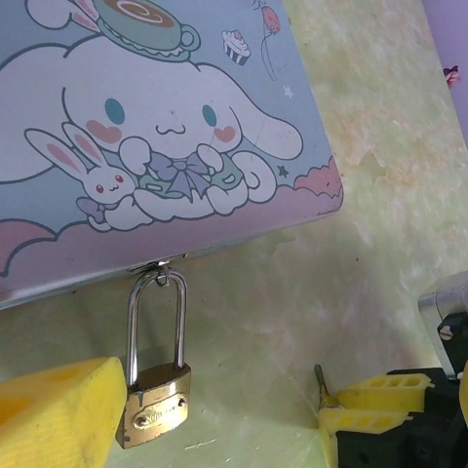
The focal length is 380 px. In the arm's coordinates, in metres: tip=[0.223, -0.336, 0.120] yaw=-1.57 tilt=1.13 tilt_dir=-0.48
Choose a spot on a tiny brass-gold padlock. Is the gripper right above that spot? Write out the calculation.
Tiny brass-gold padlock: at (154, 402)
Going straight down, the gripper lands at: (140, 370)
Offset right in the image: about 0.007 m
Offset up in the image: about -0.012 m
Image right, in the arm's axes = (cos(yaw), sin(yaw)) = (cos(-1.57), sin(-1.57)) = (0.001, -1.000)
Image up, in the arm's axes = (-sin(yaw), cos(yaw)) = (1.000, 0.001)
Move = offset right * image right + offset up * image up = 0.007 * (0.001, -1.000) + (-0.012) * (1.000, 0.001) = (-0.012, -0.007) m
Target = tip + move = (0.223, -0.336) + (-0.012, -0.007) = (0.211, -0.343) m
Length of the move = sqrt((-0.012)^2 + (-0.007)^2) = 0.014 m
Lined up (within 0.02 m)? 0.014 < 0.02, so yes
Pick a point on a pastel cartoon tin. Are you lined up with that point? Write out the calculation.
Pastel cartoon tin: at (151, 127)
Going straight down, the gripper lands at: (140, 370)
Offset right in the image: about -0.035 m (measured in the arm's xy plane; from this camera angle, the point appears right of the landing spot)
Offset up in the image: about 0.067 m
Image right, in the arm's axes = (cos(yaw), sin(yaw)) = (cos(-1.57), sin(-1.57)) = (0.001, -1.000)
Image up, in the arm's axes = (-sin(yaw), cos(yaw)) = (1.000, 0.001)
Move = offset right * image right + offset up * image up = -0.035 * (0.001, -1.000) + 0.067 * (1.000, 0.001) = (0.067, 0.035) m
Target = tip + move = (0.223, -0.336) + (0.067, 0.035) = (0.290, -0.301) m
Length of the move = sqrt(0.067^2 + 0.035^2) = 0.076 m
Lined up (within 0.02 m)? 0.076 >= 0.02, so no
